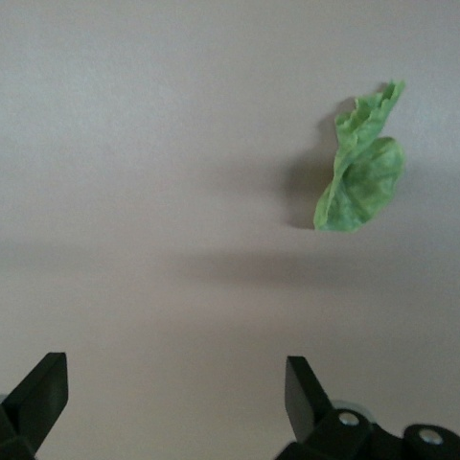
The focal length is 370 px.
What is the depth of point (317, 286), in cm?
38.2
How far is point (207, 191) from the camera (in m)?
0.361
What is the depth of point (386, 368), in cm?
40.3
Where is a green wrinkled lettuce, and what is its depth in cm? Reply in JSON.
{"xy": [368, 162], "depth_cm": 33.8}
